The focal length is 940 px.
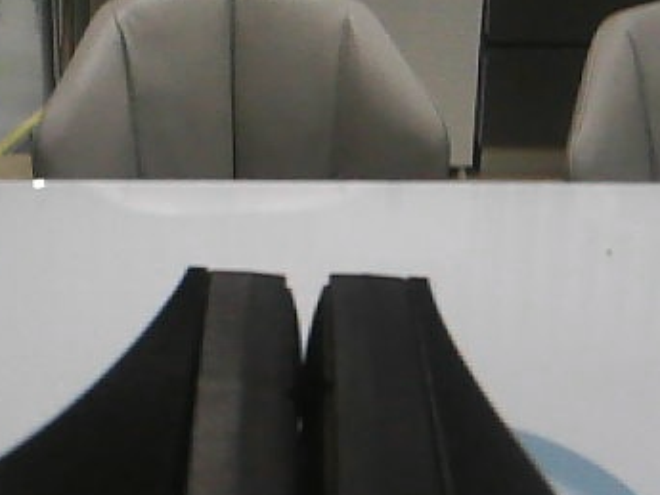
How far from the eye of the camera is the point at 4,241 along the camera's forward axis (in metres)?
0.773

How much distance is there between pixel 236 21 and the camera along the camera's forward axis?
3.974 ft

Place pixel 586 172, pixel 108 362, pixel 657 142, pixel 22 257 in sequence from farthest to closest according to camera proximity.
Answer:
pixel 657 142
pixel 586 172
pixel 22 257
pixel 108 362

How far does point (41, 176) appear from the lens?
3.498 ft

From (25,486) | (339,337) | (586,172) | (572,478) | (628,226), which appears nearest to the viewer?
(25,486)

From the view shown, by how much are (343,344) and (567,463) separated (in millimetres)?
399

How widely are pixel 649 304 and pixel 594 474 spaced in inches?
9.89

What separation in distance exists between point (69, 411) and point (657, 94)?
1130 mm

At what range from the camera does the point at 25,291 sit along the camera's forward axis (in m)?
0.682

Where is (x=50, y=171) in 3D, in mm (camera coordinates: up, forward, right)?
(87, 1065, -319)

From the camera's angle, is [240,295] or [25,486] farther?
[240,295]

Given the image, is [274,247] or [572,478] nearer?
[572,478]

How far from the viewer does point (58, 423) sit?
85 millimetres

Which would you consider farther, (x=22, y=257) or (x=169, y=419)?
(x=22, y=257)

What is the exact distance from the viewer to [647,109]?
1117mm

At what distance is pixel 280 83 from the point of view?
3.957 feet

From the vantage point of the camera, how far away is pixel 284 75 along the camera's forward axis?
47.42 inches

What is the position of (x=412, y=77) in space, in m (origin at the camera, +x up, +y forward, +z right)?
(0.215, 1.175, 0.105)

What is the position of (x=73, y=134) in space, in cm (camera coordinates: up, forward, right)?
(13.1, 108.2, -29.9)

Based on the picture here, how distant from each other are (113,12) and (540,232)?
2.130 ft

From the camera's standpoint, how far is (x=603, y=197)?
2.980 feet

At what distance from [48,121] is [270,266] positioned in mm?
476

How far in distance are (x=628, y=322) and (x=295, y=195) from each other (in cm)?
35.3
